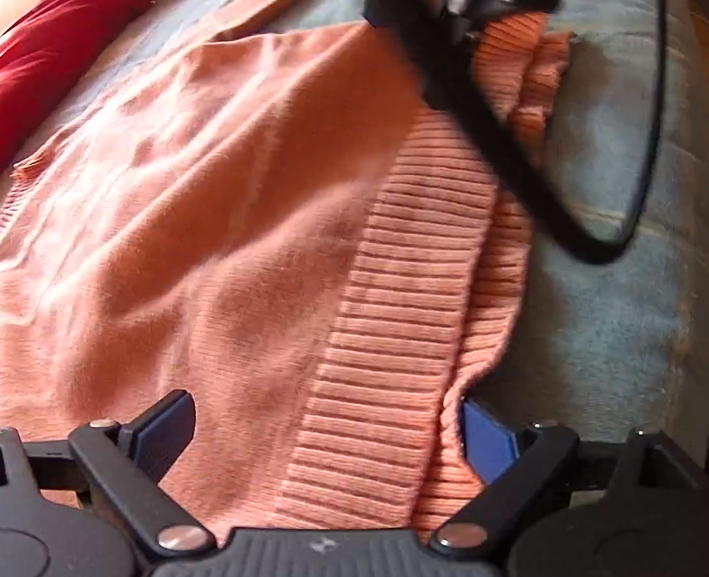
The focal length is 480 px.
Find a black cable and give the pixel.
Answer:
(455, 97)

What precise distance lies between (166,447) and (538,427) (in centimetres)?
9.6

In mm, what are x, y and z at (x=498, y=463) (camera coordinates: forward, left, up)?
(107, -36, -43)

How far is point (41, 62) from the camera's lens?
0.564m

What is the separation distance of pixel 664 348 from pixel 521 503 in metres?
0.114

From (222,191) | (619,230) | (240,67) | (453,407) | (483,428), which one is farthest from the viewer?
(240,67)

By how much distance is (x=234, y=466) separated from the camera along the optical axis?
17.7cm

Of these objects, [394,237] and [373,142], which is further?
[373,142]

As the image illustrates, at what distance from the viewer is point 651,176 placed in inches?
7.10

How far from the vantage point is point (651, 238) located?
167 millimetres

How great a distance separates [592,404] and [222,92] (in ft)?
1.089

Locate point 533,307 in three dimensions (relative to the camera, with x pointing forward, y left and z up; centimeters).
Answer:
(17.3, -6.9, -0.7)

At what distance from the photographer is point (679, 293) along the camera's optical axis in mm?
153

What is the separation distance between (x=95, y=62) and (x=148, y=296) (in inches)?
25.22

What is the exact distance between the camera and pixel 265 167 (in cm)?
23.8

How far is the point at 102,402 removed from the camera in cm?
21.5

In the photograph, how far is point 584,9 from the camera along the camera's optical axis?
0.851 feet

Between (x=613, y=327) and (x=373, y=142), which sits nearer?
(x=613, y=327)
